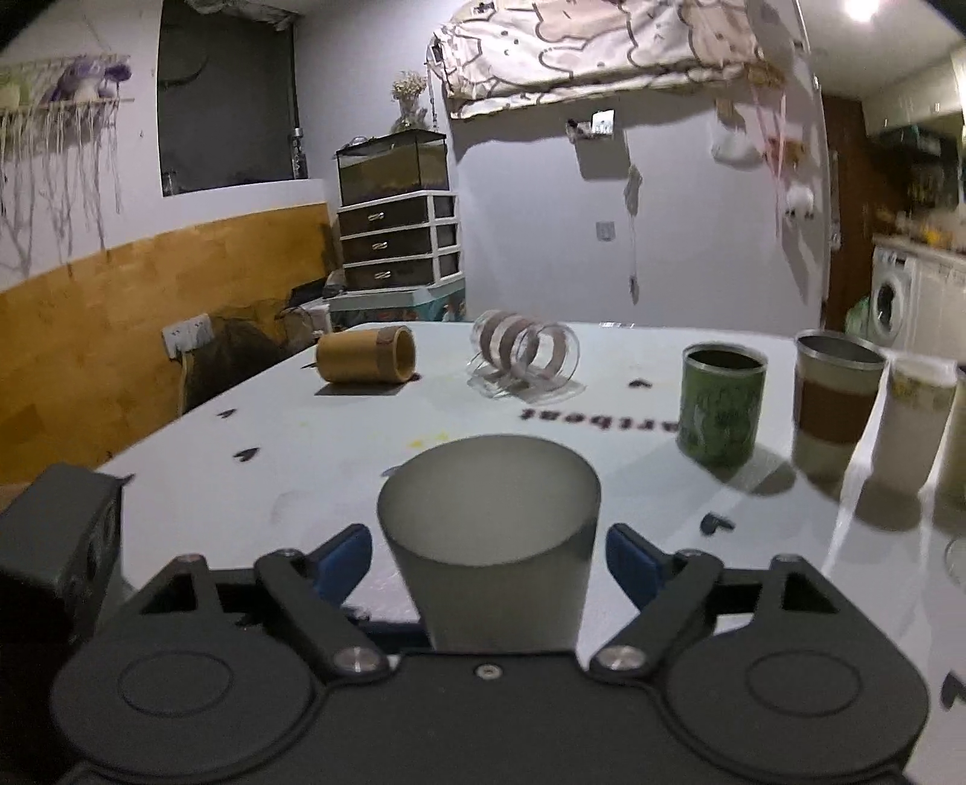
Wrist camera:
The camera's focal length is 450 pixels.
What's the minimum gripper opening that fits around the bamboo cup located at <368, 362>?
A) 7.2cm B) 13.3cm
A) 7.2cm

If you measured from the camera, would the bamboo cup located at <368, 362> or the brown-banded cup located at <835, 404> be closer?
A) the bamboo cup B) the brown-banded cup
B) the brown-banded cup

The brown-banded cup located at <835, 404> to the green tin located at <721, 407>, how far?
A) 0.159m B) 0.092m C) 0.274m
B) 0.092m

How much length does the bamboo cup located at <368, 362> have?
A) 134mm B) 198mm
A) 134mm

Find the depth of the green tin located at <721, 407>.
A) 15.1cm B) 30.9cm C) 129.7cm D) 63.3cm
B) 30.9cm

